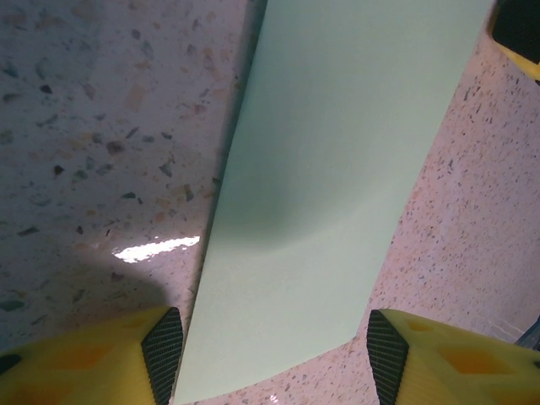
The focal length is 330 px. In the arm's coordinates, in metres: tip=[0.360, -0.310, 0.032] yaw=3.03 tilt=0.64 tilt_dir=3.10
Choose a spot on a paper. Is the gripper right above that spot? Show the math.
Paper: pixel (329, 170)
Going straight down, the gripper lands at: (239, 287)
Error right in the image ≈ 0.037 m
Error up in the image ≈ 0.033 m
Image right, in the arm's axes = (cos(yaw), sin(yaw)) = (cos(3.03), sin(3.03)) = (-0.994, 0.111)
Image up, in the arm's axes = (-sin(yaw), cos(yaw)) = (-0.111, -0.994)
Move = error right × image right + error up × image up = 0.037 × (-0.994, 0.111) + 0.033 × (-0.111, -0.994) = (-0.040, -0.029) m
Target = tip + move = (0.360, -0.310) + (-0.040, -0.029) = (0.320, -0.339) m
Distance to move = √((-0.040)² + (-0.029)²) = 0.049 m
Lined up (within 0.02 m)? 0.049 ≥ 0.02, so no
